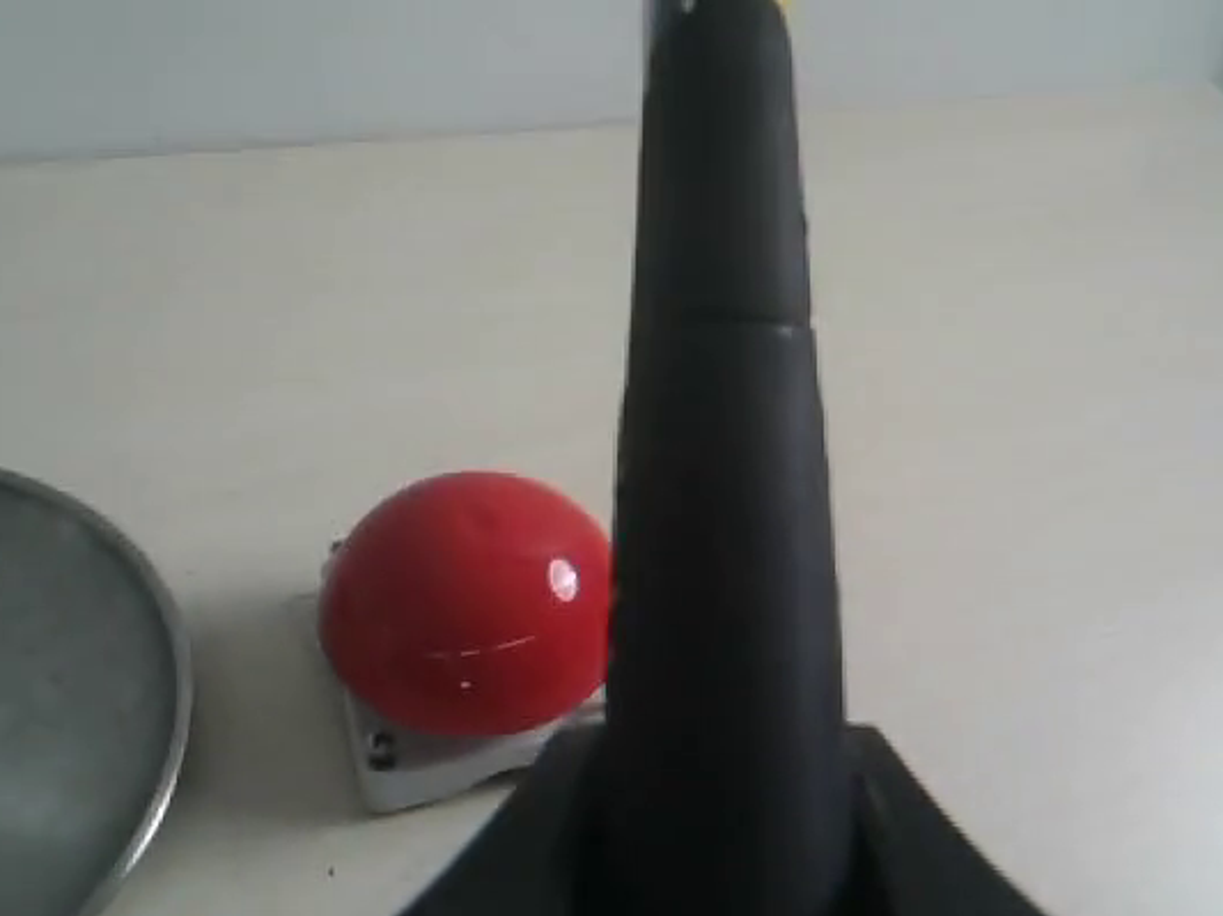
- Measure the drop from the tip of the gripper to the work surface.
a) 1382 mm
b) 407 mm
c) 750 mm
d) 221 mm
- d)
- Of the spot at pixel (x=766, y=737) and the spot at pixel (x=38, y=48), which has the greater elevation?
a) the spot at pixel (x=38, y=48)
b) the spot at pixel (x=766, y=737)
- b)
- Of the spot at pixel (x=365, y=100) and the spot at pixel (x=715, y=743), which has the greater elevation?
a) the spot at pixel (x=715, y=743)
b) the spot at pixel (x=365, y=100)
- a)
